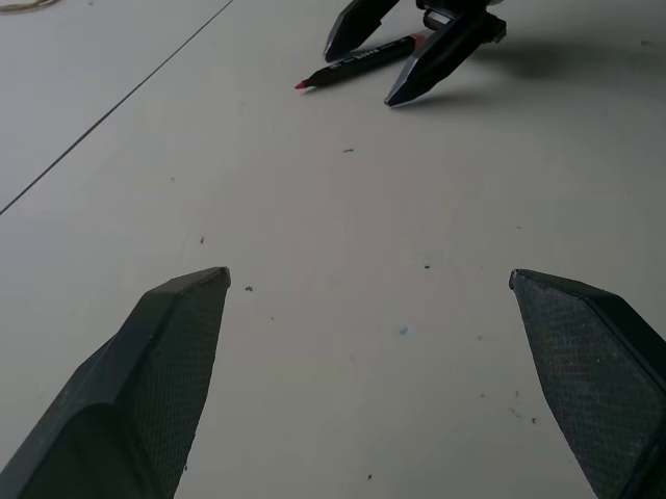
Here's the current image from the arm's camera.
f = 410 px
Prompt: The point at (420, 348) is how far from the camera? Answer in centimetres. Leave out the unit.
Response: 14.9

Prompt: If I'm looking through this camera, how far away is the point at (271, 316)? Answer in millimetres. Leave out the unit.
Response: 157

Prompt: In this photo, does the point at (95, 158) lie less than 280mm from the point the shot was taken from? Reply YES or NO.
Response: YES

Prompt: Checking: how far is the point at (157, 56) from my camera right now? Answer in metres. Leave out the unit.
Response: 0.281

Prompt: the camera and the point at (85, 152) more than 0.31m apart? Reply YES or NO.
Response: NO

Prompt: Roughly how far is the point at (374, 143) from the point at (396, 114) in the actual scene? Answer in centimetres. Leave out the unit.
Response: 3.1

